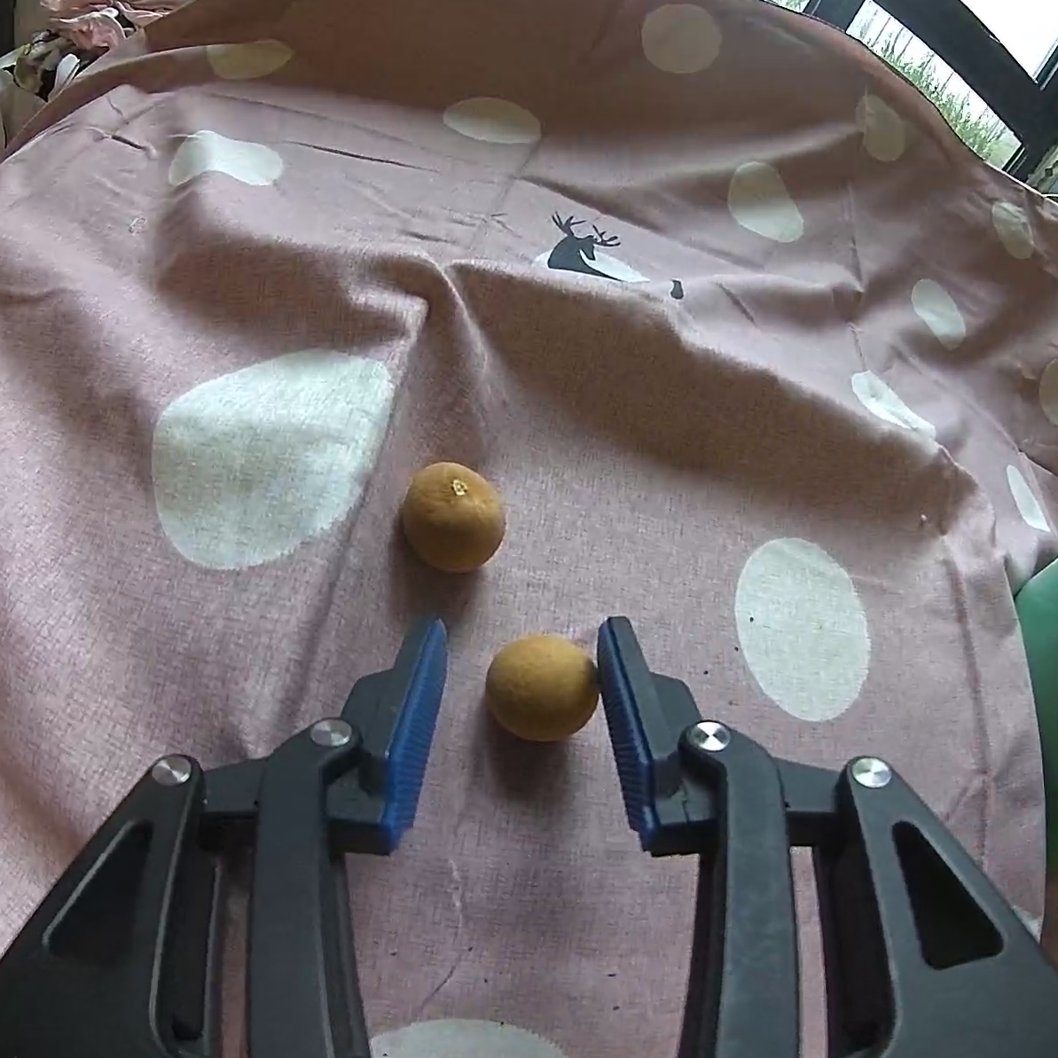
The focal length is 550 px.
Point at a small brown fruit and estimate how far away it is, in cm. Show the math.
Position in the image: (455, 521)
Endpoints: (405, 497), (502, 539)
Size in pixels = √((502 − 405)² + (539 − 497)²) = 106 px
Physical size ≈ 2.6 cm
Depth = focal length × physical size ÷ size in pixels = 550 × 2.6 ÷ 106 = 13.5 cm
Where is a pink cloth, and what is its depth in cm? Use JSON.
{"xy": [549, 209], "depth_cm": 25.7}
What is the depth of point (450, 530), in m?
0.13
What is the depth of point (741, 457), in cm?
19.1
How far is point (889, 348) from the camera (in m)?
0.31
